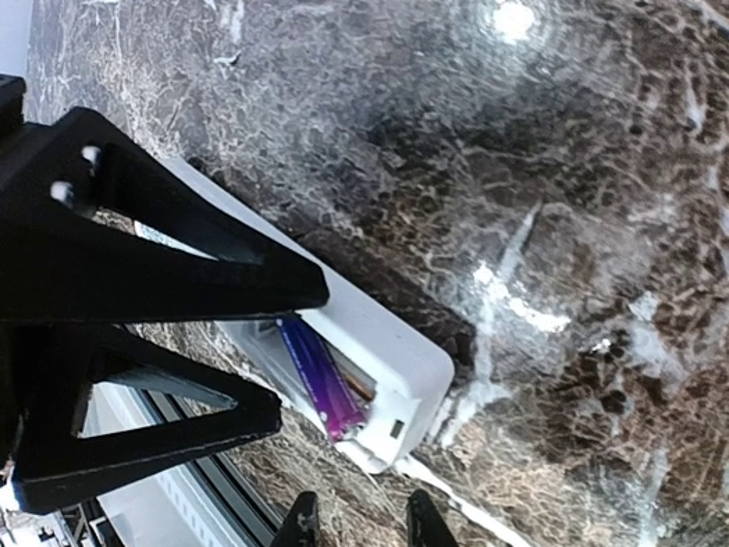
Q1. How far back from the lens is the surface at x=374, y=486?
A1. 5.9 in

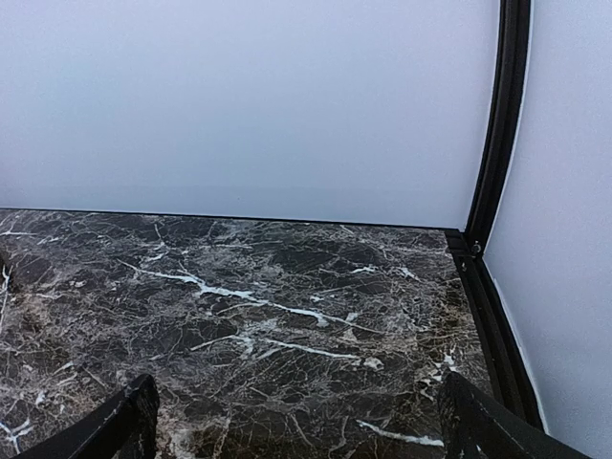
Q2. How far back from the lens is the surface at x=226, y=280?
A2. 13.9 in

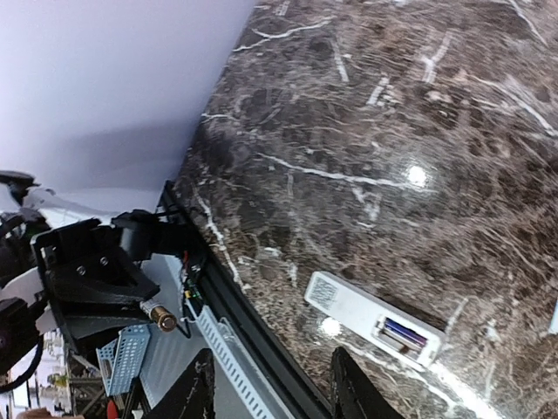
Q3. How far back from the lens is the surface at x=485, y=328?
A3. 7.3 in

